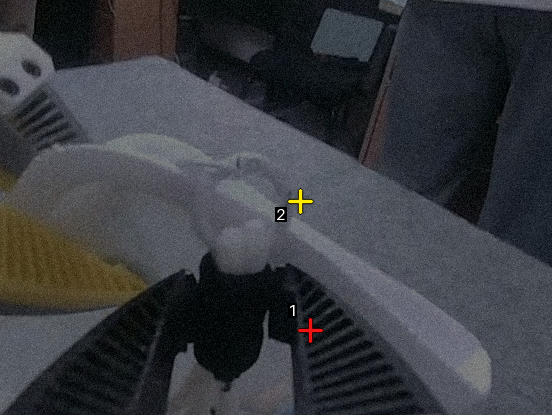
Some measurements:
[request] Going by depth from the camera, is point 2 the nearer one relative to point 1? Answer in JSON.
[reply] {"estimate": false}
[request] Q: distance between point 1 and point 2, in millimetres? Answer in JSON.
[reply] {"estimate_mm": 380}
